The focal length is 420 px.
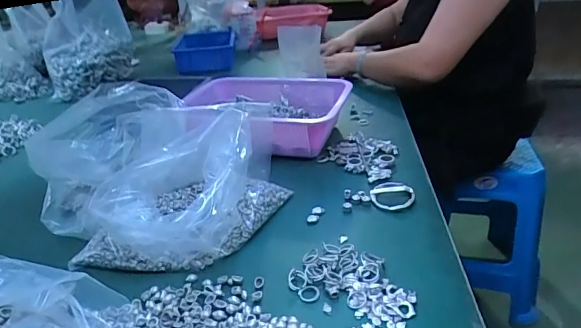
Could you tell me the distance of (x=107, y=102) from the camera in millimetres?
672

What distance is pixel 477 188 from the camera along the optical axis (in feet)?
3.467

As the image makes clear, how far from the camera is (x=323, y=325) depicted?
0.407 metres

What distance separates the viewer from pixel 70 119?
0.688 metres

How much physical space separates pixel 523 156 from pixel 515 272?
35.3 centimetres

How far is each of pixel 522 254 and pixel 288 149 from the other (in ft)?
2.753

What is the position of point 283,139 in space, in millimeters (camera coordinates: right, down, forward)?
(-11, -38, 675)

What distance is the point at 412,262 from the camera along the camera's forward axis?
472 mm

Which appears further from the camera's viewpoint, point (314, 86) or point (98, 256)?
point (314, 86)

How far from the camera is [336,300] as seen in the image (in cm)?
43.4

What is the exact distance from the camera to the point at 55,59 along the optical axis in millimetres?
1081

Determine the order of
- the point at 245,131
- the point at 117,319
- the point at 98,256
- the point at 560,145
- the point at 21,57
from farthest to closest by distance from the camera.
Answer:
the point at 560,145 > the point at 21,57 > the point at 245,131 > the point at 98,256 > the point at 117,319

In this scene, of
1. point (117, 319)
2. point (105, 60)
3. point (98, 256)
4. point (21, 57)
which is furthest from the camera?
point (21, 57)

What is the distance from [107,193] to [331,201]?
0.292 metres

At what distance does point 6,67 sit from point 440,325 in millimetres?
1328

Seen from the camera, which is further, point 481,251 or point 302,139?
point 481,251

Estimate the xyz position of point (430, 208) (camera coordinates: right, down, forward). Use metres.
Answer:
(0.184, 0.059, 0.556)

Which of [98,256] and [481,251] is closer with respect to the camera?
[98,256]

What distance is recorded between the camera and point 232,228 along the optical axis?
519 mm

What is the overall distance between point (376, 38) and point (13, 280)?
3.009 ft

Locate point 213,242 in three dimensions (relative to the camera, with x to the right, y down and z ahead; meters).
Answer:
(-0.090, 0.091, 0.494)

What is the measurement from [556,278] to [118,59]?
153.9 centimetres

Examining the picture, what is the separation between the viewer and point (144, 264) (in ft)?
1.614
